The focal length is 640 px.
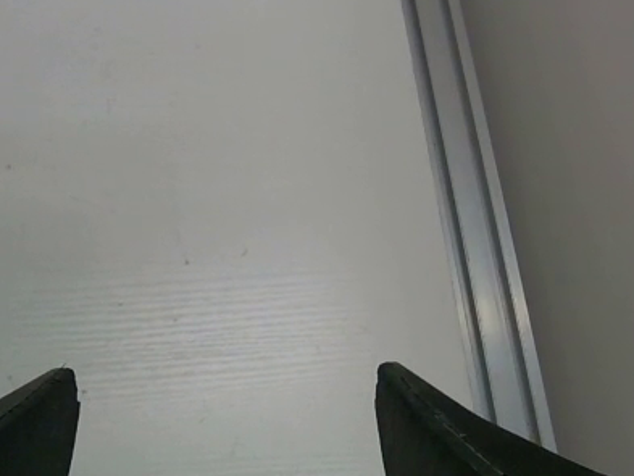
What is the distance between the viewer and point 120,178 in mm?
395

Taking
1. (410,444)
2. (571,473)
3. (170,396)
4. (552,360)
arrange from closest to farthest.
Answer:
(571,473) < (410,444) < (170,396) < (552,360)

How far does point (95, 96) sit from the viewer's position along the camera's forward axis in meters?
0.41

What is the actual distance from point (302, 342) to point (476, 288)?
5.27 inches

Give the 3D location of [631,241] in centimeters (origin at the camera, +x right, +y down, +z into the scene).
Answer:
(19.0, 0.3, 40.8)

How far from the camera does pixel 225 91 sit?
0.44 m

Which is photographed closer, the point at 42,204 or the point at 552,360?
the point at 42,204

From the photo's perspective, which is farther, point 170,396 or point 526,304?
point 526,304

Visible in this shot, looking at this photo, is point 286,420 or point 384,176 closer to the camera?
point 286,420

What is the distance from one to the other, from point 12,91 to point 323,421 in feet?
0.93

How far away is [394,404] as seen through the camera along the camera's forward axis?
12.9 cm

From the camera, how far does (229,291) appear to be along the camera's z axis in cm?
39.0

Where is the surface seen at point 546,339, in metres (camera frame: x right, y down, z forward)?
(0.159, 0.072, 0.459)

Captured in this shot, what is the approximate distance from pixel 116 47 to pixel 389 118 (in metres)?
0.20

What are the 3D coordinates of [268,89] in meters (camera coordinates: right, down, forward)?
(-0.034, -0.102, 0.450)

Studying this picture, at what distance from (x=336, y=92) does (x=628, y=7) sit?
18.4 centimetres

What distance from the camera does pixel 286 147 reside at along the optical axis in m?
0.44

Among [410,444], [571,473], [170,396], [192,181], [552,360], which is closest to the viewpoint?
[571,473]

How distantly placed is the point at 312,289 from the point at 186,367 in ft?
0.31

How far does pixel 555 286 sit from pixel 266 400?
22.5cm

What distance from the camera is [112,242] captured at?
37.9cm

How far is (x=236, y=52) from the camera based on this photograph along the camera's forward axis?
454 mm

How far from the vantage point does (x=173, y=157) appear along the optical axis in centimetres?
41.1
